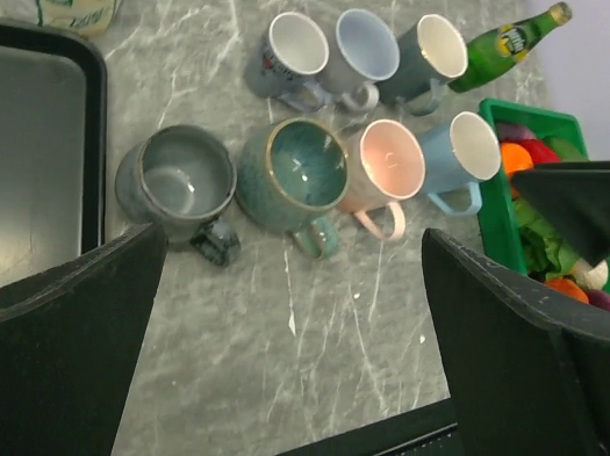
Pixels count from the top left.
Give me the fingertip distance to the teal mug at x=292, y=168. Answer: 36 cm.
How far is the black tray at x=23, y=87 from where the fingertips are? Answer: 36 cm.
